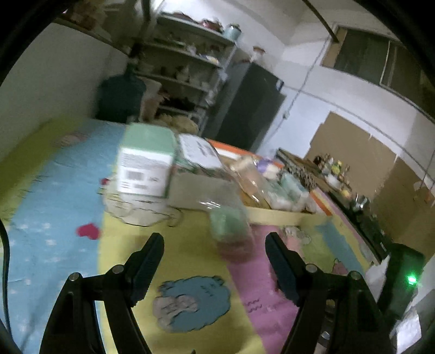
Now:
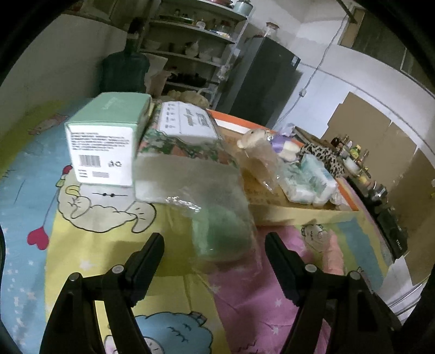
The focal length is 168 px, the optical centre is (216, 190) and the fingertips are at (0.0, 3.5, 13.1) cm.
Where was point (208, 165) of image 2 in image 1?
[219, 181]
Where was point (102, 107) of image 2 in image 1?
[143, 137]
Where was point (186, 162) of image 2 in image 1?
[206, 179]
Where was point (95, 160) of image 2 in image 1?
[138, 175]
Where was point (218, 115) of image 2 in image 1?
[217, 144]
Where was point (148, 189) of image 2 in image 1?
[178, 197]
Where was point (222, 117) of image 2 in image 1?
[219, 146]
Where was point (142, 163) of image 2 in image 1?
[179, 180]
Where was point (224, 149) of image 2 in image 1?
[228, 172]
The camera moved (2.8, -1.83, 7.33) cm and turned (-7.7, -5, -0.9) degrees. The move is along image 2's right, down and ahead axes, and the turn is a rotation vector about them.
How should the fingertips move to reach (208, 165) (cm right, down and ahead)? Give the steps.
In image 1: (219, 181)
Lens distortion: small
Corrected for the turn = (219, 181) rotated by (7.7, 5, 0.9) degrees = (234, 158)
Shift in x = 234 - 208 = 26 px
Pixels from centre = 234 - 216 = 18 px
Depth = (focal length * move right - pixels from centre * move ahead) / shift = (168 * 2.8 - 18 * 7.33) / 26 = (470.4 - 131.94) / 26 = 338.46 / 26 = 13.0 cm
Right of the camera = (x - centre x) * depth / focal length = (208 - 216) * 13.0 / 168 = -0.6 cm
Down from the camera = (y - centre y) * depth / focal length = (165 - 190) * 13.0 / 168 = -1.9 cm
Offset = (right, down, depth) - fingertips = (-0.6, -1.9, 13.0) - (0.0, 3.5, 13.1) = (-0.6, -5.4, -0.1) cm
Would the fingertips close on that exact spot? no
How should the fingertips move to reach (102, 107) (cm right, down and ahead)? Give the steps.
In image 1: (143, 137)
Lens distortion: too large to triangulate
Depth: about 11.1 cm
Right of the camera: about -10.2 cm
Down from the camera: about -7.5 cm
Offset = (right, down, depth) - fingertips = (-10.2, -7.5, 11.1) - (0.0, 3.5, 13.1) = (-10.2, -11.0, -2.0) cm
Would the fingertips close on that exact spot? no
